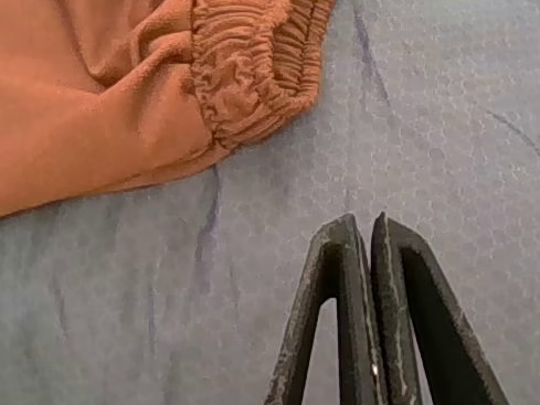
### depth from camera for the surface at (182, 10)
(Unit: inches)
11.4 in

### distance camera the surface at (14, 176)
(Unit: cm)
28.9 cm

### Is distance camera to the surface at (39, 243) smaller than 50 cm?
yes

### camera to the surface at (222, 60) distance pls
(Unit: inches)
11.0 in

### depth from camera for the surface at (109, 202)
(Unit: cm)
28.4 cm

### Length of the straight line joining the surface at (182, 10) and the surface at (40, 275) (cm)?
11.8 cm

